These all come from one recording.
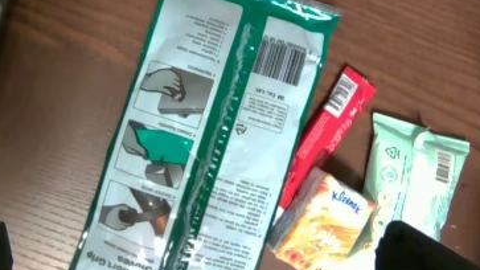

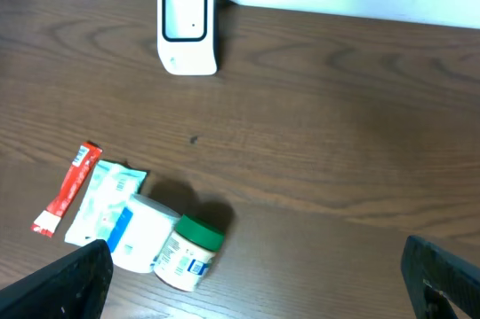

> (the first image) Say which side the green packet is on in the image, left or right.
left
